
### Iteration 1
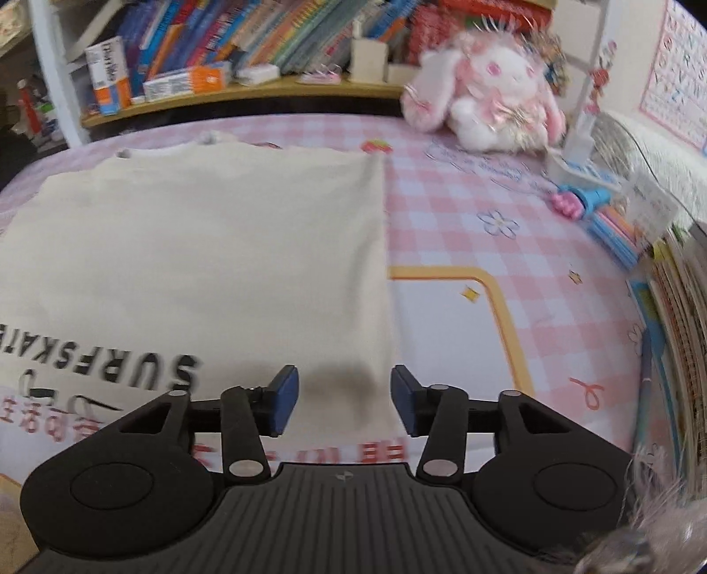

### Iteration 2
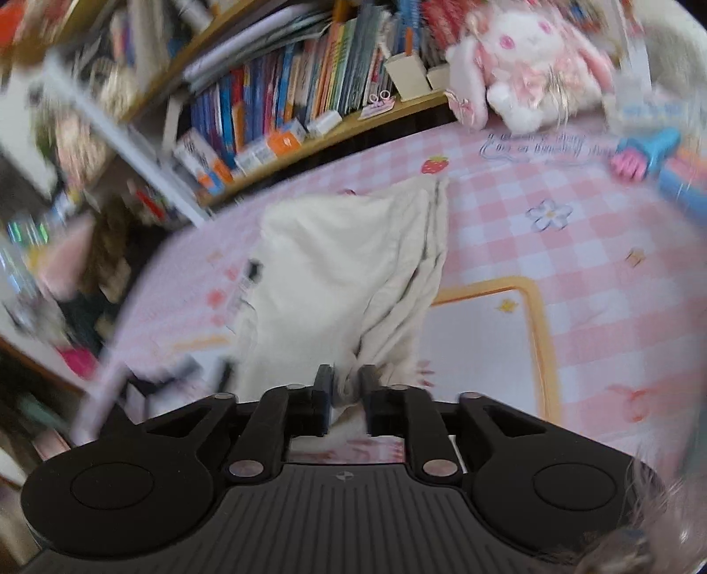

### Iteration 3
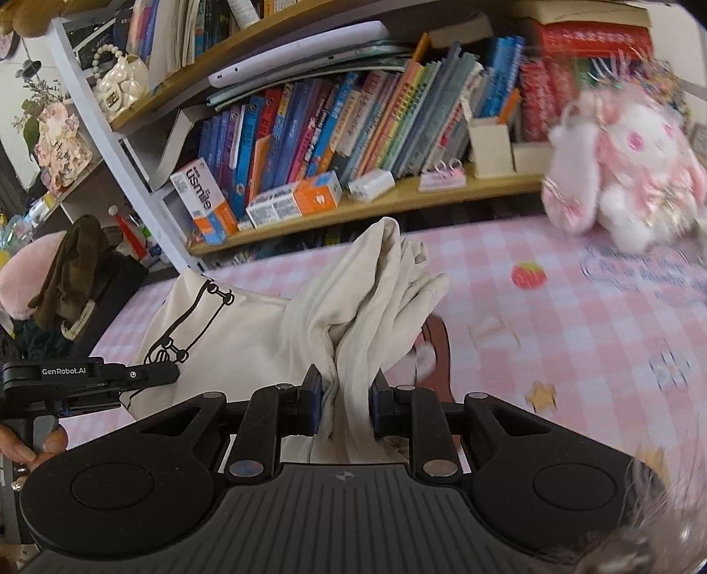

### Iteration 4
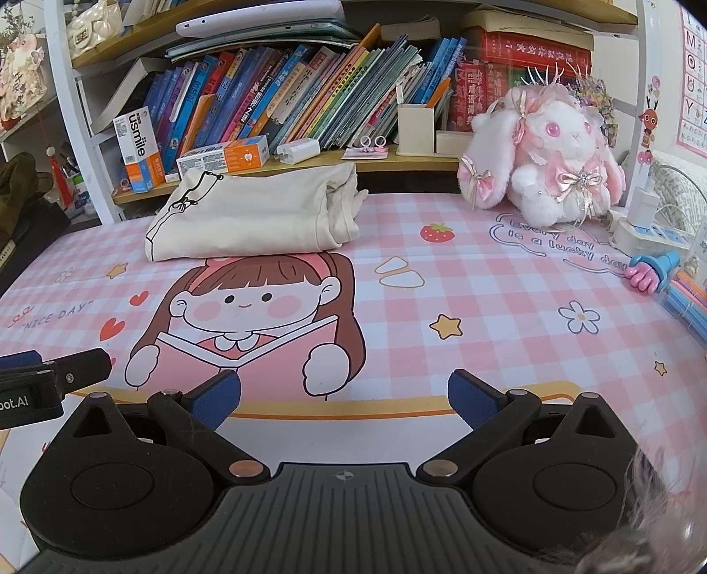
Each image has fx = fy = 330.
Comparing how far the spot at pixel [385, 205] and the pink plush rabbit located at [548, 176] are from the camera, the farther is the spot at pixel [385, 205].
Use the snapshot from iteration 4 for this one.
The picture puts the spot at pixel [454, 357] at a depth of 216 mm.
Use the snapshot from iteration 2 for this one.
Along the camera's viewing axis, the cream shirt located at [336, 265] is 328 mm out.
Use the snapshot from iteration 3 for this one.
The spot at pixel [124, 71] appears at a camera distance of 337 mm.
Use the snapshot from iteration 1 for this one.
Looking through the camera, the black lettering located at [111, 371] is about 180 mm away.
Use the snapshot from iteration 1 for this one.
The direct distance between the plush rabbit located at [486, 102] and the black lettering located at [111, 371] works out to 471 mm.
